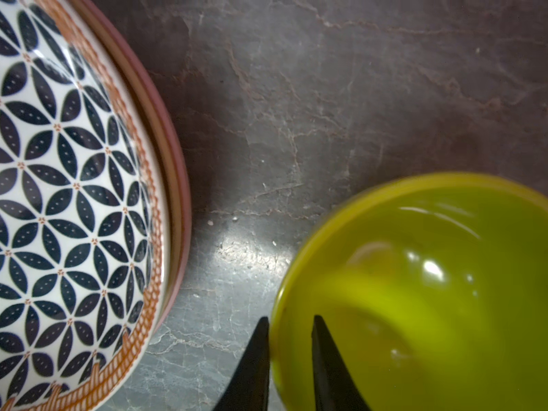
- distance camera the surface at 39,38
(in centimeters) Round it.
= 9
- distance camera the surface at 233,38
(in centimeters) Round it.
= 11
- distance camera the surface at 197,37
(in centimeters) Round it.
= 11
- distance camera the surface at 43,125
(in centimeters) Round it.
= 11
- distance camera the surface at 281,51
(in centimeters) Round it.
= 11
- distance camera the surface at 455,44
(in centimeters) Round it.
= 10
